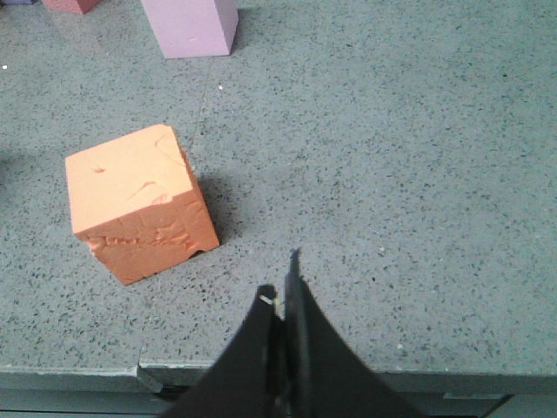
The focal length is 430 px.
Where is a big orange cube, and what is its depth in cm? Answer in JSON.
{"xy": [140, 213], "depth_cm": 22.3}
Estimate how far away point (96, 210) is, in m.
0.223
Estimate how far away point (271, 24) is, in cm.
41.7
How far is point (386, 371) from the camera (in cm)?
21.4
